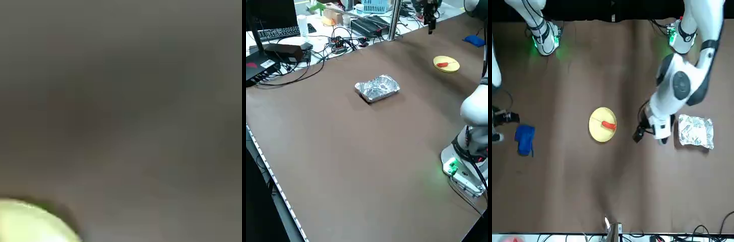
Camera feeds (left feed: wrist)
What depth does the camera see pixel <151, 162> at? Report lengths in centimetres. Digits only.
45.2
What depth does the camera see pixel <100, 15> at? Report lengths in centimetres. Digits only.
38.0
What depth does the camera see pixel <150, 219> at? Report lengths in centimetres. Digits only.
48.0
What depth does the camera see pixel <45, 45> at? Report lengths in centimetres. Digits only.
37.4
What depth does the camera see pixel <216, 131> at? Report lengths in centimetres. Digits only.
46.0
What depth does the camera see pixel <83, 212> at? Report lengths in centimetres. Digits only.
45.1
